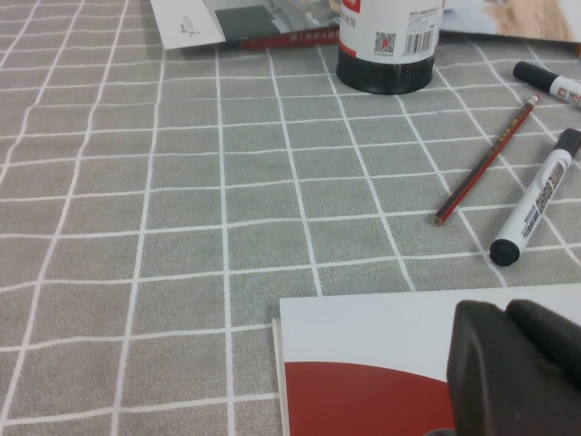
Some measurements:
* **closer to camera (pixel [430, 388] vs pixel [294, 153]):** Pixel [430, 388]
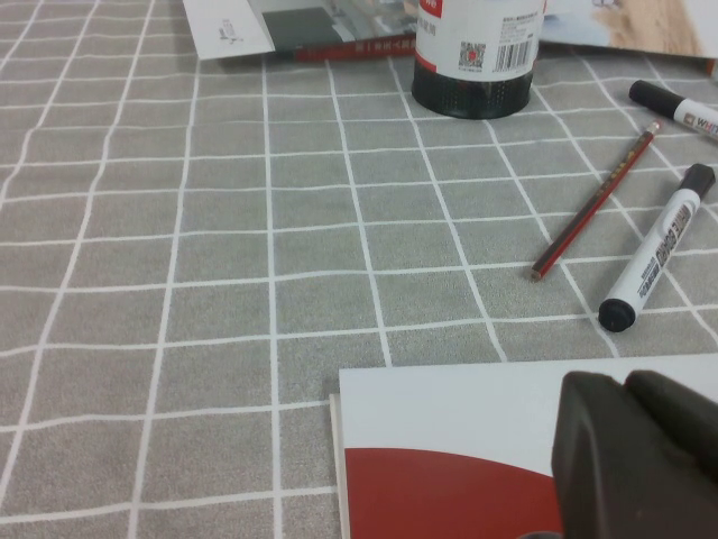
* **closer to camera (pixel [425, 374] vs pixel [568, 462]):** Pixel [568, 462]
